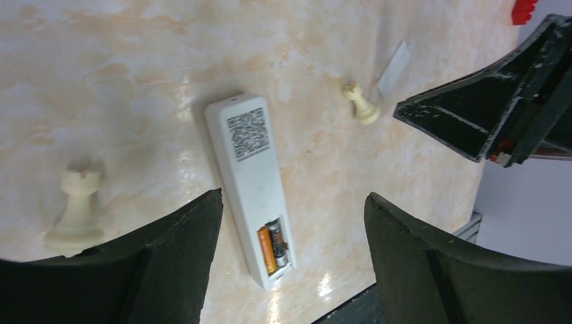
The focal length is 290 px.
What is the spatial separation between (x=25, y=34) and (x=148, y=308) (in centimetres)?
12.7

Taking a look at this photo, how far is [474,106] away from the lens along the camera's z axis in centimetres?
21.2

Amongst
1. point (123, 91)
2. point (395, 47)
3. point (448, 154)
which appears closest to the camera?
point (123, 91)

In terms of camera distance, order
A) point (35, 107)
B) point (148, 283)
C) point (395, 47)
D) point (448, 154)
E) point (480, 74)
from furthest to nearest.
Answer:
point (448, 154), point (395, 47), point (480, 74), point (35, 107), point (148, 283)

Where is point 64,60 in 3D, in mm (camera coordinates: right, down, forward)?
(-103, -46, 131)

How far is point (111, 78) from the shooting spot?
145 mm

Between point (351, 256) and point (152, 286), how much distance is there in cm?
29.7

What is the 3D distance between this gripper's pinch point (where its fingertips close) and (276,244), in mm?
88

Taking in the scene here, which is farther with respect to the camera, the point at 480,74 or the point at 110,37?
the point at 480,74

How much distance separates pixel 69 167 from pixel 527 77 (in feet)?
0.868

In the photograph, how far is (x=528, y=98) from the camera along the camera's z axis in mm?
182

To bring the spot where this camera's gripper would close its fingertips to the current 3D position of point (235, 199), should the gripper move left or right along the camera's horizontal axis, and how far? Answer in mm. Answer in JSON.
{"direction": "left", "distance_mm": 37}

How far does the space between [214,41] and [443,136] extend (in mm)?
187

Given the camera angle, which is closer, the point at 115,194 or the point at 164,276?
the point at 164,276

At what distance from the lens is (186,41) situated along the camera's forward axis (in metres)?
0.163

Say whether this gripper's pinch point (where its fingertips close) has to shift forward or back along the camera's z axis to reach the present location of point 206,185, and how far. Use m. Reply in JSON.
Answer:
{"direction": "forward", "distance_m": 0.045}

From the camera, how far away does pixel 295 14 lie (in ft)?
0.678

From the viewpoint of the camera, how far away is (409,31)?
30.5 centimetres

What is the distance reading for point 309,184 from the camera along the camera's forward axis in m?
0.262

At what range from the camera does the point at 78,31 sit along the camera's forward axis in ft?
0.433

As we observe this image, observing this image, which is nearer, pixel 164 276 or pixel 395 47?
pixel 164 276

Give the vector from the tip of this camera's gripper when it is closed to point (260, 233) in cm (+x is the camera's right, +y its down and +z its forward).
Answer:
(-2.2, 3.2, 6.1)

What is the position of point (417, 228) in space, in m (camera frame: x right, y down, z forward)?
(0.042, 0.022, 0.097)

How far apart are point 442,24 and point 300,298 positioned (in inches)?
13.97

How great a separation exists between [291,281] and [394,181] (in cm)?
18.1

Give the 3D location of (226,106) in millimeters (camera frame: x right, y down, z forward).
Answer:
(-38, -32, 170)

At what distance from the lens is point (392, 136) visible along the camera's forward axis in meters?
0.335
